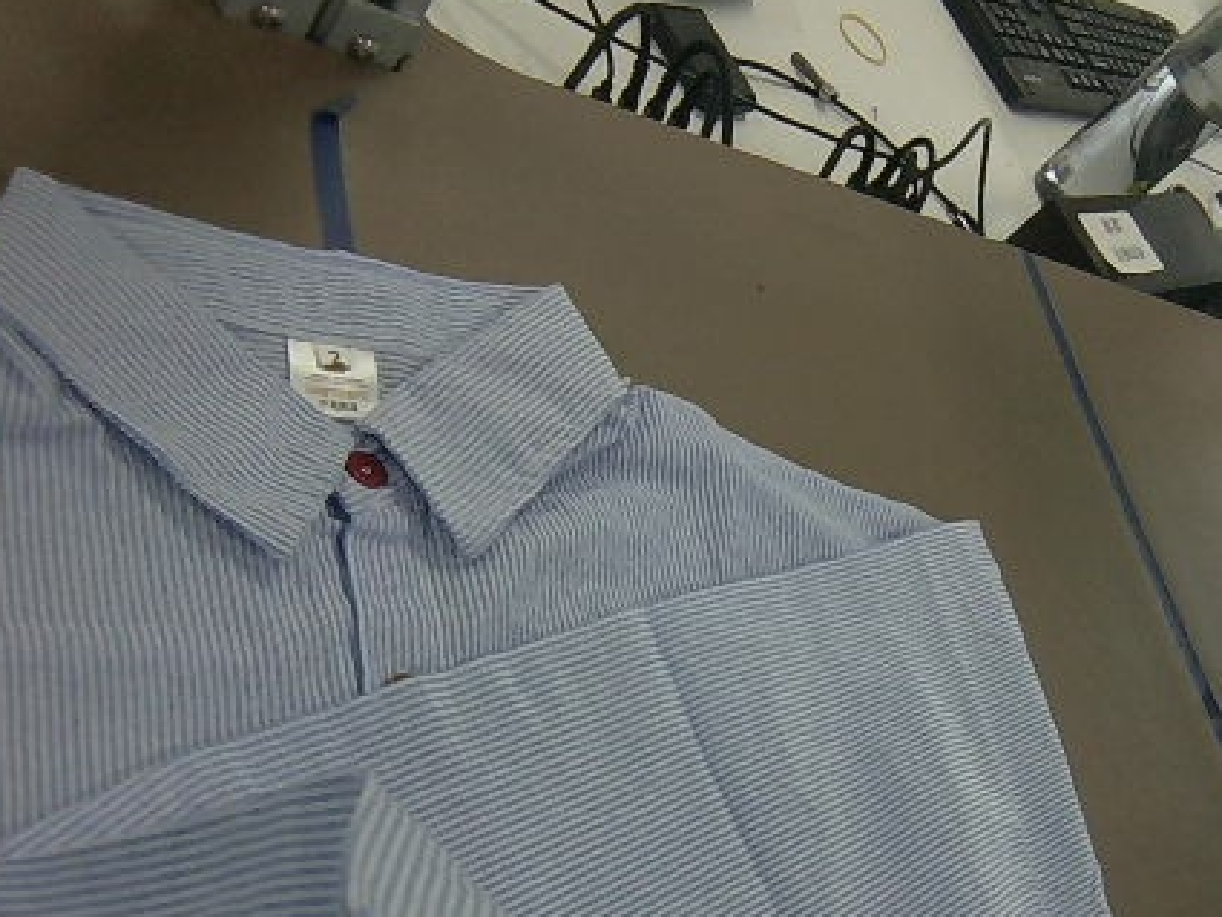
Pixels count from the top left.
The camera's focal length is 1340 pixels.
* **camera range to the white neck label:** 39 cm.
